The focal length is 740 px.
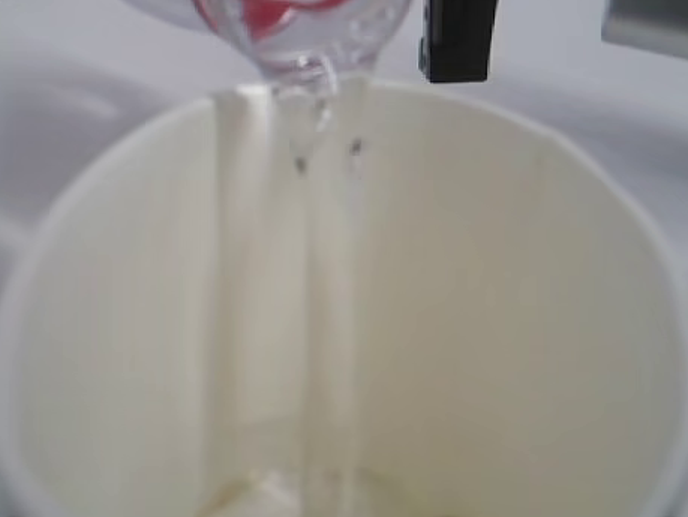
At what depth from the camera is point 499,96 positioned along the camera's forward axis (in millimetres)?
384

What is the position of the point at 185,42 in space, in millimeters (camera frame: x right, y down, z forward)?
(-86, -117, 396)

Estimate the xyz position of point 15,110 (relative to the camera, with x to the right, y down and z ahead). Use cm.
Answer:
(-14.0, -6.4, 31.4)

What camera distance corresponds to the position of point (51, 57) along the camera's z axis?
362 millimetres

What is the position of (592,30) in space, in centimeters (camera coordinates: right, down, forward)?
(16.7, -15.3, 49.3)

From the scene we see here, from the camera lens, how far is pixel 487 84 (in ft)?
1.30

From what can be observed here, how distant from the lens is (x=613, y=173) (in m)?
0.32

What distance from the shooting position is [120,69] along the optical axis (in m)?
0.36

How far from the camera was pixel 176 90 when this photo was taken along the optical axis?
0.35 metres

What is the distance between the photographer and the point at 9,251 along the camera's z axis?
23.7 cm

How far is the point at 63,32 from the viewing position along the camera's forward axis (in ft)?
1.28

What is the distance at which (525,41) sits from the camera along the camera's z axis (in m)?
0.46
